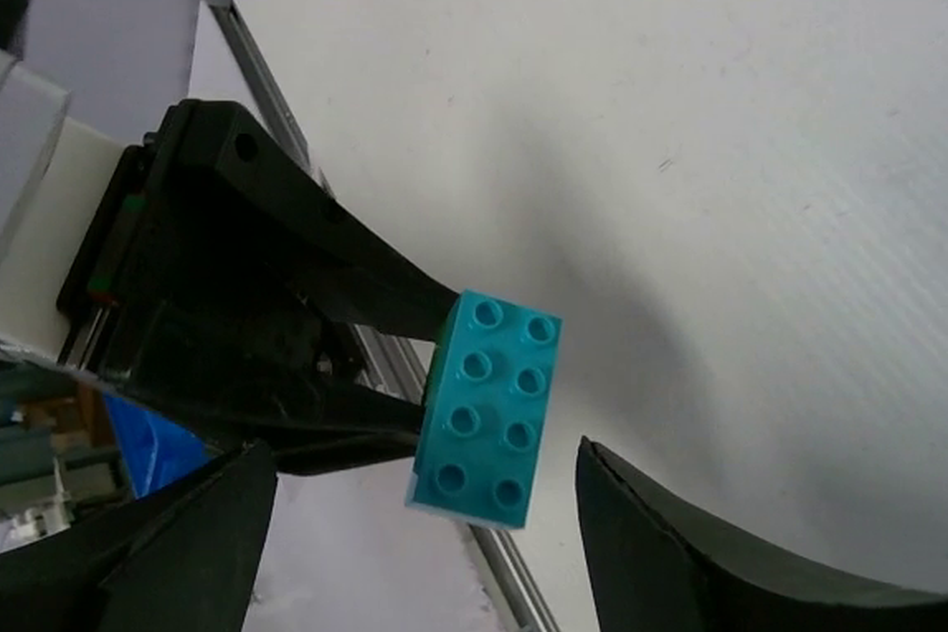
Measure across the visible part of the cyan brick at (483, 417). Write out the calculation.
Actual size ≈ 6.3 cm
Edge pixels: (465, 519), (505, 302)
Size in the image = sqrt((505 - 465)^2 + (519 - 302)^2) = 221 px
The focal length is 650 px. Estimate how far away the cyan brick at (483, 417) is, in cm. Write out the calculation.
Distance = focal length * actual size / size in the image = 650 * 6.3 / 221 = 18.5 cm
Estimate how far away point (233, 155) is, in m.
0.167
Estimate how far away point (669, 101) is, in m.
0.243
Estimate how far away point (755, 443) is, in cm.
24.0
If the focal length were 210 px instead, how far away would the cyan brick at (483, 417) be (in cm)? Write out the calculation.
Distance = focal length * actual size / size in the image = 210 * 6.3 / 221 = 6.0 cm
